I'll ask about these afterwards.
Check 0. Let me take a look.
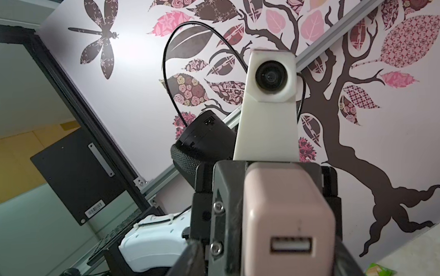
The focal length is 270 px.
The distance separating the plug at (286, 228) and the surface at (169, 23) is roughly 66.4 cm.
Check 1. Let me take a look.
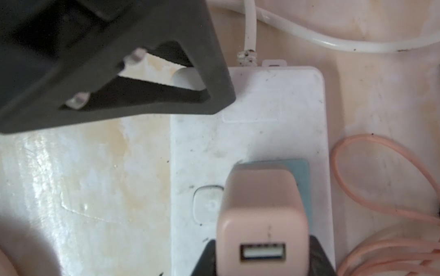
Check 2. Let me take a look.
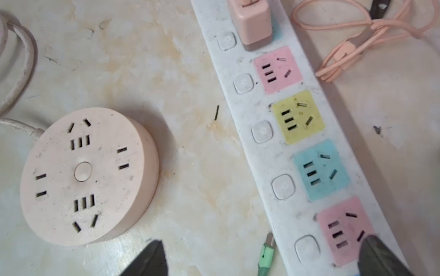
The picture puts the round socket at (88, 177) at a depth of 24.1 cm.
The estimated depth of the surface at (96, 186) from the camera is 23.9 cm.
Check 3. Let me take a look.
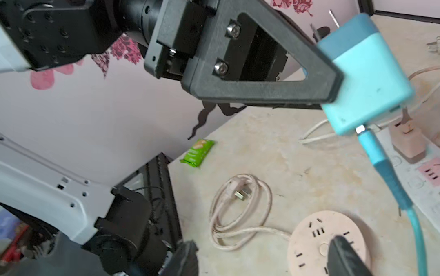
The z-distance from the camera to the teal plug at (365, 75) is 11.6 cm.
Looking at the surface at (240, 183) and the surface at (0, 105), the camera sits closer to the surface at (240, 183).
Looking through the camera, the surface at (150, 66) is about 16.1 cm away.
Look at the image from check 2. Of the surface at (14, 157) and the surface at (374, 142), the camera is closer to the surface at (374, 142).
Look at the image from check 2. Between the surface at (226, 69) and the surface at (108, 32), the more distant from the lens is the surface at (108, 32).
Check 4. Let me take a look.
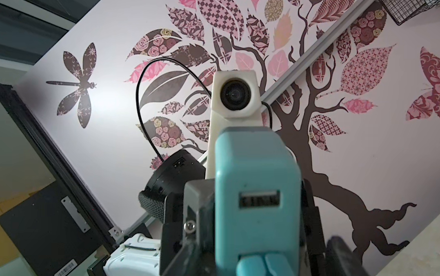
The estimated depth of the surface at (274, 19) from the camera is 66.0 cm.
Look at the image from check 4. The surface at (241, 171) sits 8.4 cm from the camera.
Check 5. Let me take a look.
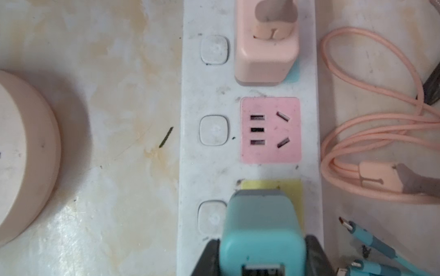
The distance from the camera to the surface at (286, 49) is 10.4 cm.
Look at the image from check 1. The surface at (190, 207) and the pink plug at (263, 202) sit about 6.1 cm from each other.
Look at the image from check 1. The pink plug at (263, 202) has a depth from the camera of 8.1 cm.
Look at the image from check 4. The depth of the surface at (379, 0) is 59.9 cm.
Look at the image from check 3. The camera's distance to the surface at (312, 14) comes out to 73.7 cm.
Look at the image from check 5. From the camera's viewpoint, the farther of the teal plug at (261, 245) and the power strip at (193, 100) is the power strip.
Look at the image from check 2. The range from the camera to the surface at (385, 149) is 22.1 cm.
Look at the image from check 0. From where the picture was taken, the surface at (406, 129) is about 58.4 cm away.
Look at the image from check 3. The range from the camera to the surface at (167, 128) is 76.9 cm.
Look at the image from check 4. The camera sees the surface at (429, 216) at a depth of 63.3 cm.
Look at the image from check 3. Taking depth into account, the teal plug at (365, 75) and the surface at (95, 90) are 66.5 cm apart.
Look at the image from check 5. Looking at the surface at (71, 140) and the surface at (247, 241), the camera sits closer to the surface at (247, 241).
